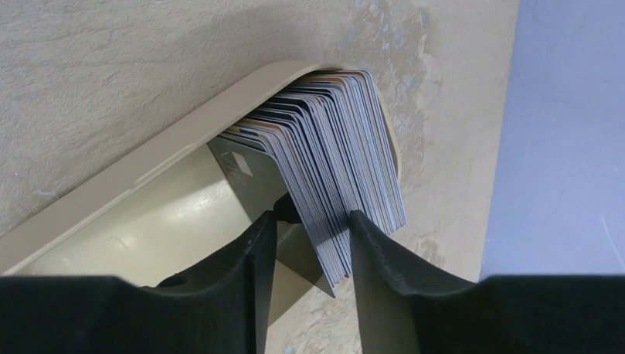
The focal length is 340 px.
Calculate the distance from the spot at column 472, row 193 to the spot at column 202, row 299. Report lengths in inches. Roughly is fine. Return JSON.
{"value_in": 13}
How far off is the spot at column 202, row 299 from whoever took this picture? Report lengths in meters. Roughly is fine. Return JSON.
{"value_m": 0.05}
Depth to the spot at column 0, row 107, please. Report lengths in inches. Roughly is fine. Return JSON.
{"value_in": 5}
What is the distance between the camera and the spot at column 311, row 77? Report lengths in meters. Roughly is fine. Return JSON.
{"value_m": 0.14}
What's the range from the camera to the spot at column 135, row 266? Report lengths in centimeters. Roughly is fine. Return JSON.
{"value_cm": 16}
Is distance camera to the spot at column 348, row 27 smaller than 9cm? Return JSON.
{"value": false}
